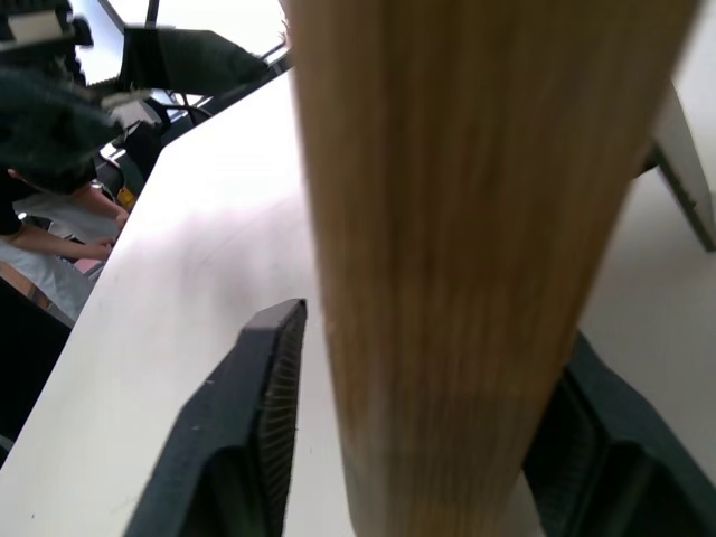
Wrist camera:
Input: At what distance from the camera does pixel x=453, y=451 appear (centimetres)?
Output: 6.6
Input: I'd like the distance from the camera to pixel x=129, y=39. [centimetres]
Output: 18.6
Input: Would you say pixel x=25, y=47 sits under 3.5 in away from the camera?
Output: no
